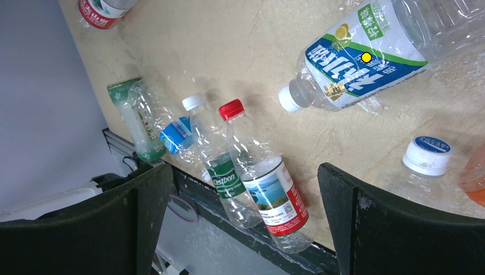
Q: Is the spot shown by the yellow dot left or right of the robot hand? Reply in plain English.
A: With the gripper as reference, the spot shown by the yellow dot sits to the right.
